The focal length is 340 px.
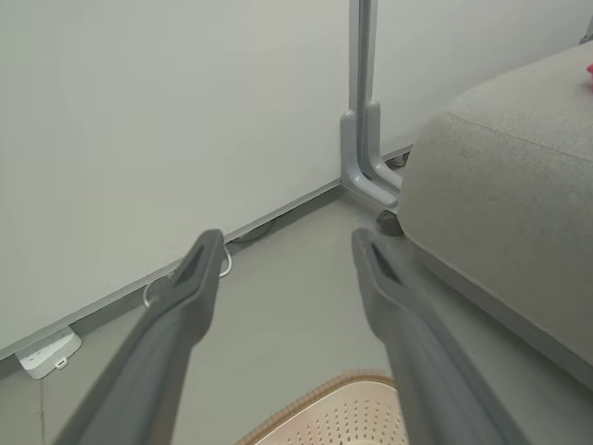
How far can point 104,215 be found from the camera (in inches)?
21.29

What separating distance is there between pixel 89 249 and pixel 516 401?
2.308ft

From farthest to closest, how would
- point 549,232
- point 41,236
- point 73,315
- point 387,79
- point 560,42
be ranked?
point 560,42 > point 387,79 > point 73,315 > point 41,236 > point 549,232

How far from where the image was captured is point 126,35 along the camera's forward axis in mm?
438

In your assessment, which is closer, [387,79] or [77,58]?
[77,58]

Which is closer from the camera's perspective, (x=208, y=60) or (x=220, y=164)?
(x=208, y=60)

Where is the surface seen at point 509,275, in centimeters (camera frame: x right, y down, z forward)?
(28.3, 7.1, 44.3)

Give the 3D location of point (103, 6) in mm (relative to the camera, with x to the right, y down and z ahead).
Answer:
(-243, -273, 408)

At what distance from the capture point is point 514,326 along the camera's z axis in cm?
49.2

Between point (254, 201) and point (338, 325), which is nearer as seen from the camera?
point (338, 325)

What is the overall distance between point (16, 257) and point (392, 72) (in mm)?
799

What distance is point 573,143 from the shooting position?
35.8 centimetres

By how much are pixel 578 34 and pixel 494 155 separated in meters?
1.284

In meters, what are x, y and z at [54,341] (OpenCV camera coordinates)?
(-0.442, 0.218, 0.607)

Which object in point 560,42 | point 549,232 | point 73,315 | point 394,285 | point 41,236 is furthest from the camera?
point 560,42

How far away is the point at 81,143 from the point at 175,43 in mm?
198

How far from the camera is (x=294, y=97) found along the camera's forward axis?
0.641 meters

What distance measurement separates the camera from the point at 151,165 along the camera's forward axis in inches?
21.45

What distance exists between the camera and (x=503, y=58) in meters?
0.985

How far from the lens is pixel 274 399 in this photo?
0.526 metres

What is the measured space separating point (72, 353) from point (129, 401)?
71.7cm

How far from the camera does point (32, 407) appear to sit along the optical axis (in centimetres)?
54.7

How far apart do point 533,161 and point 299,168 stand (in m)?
0.450
